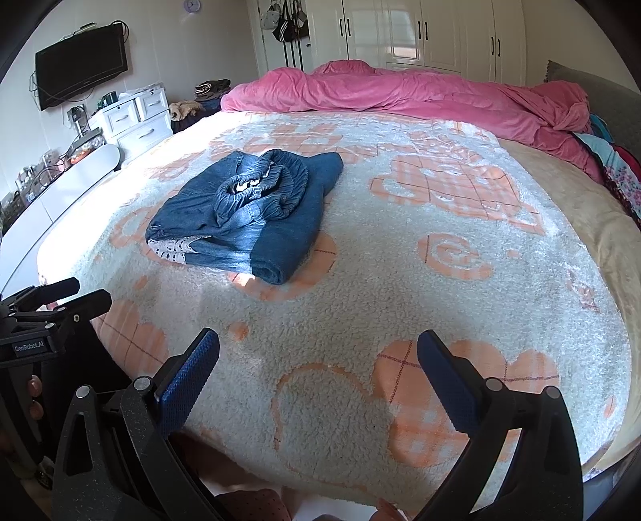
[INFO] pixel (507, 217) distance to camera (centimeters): 23.5
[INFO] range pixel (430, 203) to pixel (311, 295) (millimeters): 185
